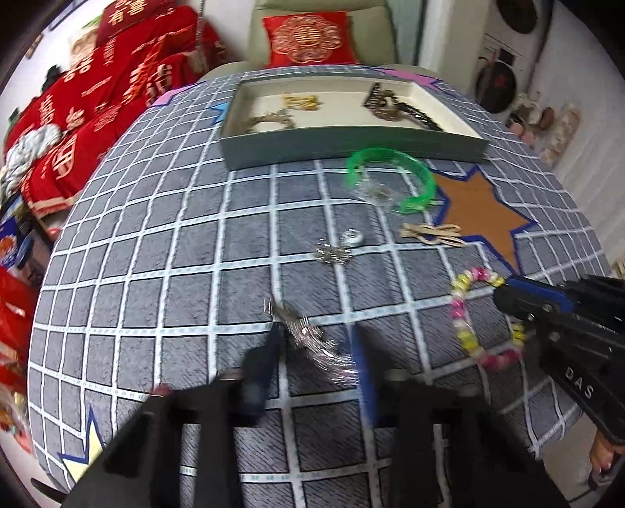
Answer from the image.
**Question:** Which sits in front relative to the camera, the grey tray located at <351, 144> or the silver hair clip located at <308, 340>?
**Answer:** The silver hair clip

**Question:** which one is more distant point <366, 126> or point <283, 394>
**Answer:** Point <366, 126>

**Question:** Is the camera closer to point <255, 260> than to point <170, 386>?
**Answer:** No

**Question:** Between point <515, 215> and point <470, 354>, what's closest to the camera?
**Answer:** Point <470, 354>

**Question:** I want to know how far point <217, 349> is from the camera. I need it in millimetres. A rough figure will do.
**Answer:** 107 mm

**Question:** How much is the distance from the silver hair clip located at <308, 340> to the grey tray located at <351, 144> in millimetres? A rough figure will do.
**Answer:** 160 mm

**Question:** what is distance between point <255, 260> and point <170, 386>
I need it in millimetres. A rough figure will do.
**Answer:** 85 mm

